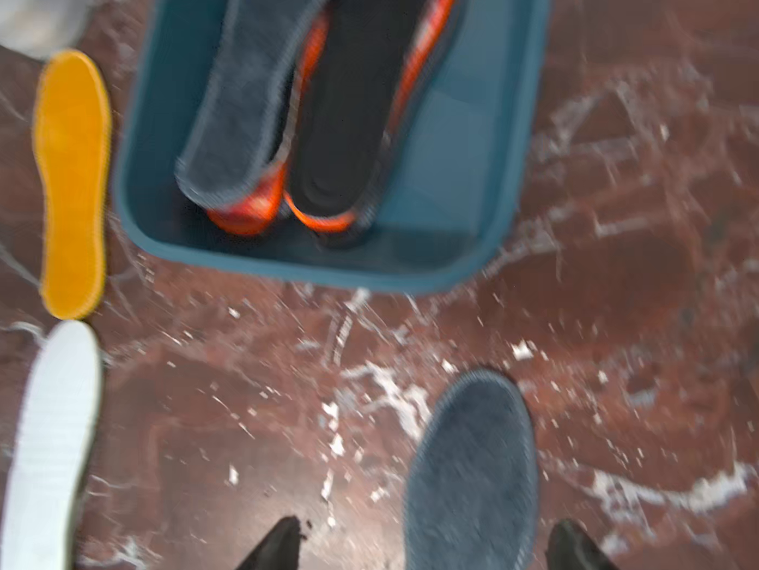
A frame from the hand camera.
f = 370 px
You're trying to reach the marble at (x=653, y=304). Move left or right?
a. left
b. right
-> b.
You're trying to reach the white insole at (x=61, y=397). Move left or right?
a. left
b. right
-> a.
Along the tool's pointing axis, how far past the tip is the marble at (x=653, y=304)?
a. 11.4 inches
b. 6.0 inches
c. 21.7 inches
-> b.
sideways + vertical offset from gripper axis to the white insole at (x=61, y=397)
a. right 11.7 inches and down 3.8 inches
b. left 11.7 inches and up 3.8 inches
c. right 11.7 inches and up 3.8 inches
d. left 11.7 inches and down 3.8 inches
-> d.
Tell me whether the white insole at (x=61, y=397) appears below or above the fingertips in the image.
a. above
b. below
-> a.
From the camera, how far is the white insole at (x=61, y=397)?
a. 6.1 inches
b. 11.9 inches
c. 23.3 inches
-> b.
